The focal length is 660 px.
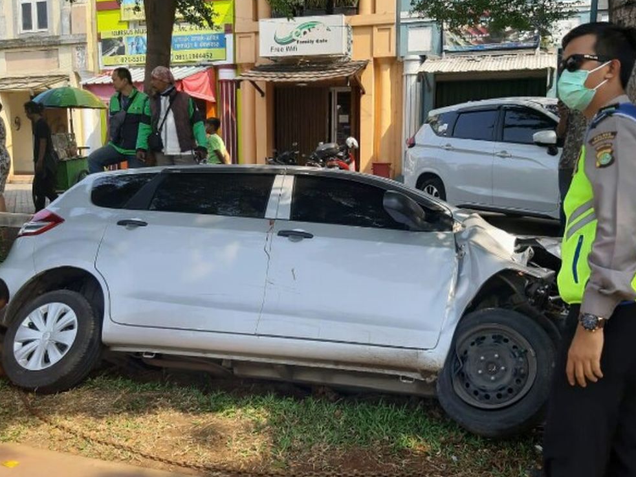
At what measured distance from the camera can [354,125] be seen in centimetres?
1614

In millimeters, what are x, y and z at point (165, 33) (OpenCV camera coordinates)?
(-1600, -2159, 7011)

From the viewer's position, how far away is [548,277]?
3.61 metres

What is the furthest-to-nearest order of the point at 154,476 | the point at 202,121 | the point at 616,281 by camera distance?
the point at 202,121 → the point at 154,476 → the point at 616,281

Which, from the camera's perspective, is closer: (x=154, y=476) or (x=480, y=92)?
(x=154, y=476)

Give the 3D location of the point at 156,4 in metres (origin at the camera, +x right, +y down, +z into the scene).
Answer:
(-1.68, -2.43, 6.91)

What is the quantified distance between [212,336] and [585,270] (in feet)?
8.30

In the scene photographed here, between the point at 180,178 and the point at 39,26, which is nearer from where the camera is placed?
the point at 180,178

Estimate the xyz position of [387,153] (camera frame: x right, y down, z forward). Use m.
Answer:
(1.65, -2.00, 15.64)

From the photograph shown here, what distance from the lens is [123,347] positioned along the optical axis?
4283 mm

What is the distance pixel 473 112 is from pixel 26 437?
709 cm

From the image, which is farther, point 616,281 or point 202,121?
point 202,121

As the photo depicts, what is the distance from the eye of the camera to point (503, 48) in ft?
45.5

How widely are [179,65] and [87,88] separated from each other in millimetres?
2708

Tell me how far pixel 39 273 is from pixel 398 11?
12345 millimetres

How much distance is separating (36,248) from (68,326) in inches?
24.5

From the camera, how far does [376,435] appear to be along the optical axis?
3693 mm

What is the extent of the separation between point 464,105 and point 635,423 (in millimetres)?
7572

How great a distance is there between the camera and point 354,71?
14574 millimetres

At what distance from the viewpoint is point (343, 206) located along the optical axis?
419 cm

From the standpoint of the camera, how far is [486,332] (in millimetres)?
3626

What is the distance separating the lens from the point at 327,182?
427cm

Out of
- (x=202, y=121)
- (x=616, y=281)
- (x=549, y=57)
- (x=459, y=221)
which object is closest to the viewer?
(x=616, y=281)
